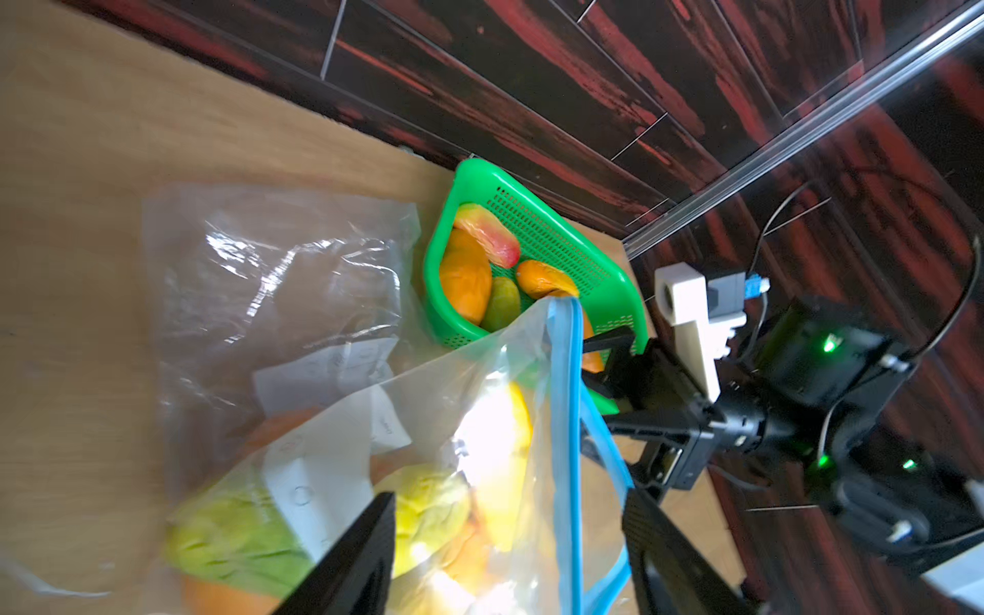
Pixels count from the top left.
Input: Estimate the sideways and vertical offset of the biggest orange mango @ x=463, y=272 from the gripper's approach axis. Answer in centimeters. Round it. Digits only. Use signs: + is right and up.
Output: [-5, -5]
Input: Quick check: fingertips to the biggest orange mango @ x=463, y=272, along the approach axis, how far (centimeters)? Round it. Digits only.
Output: 31
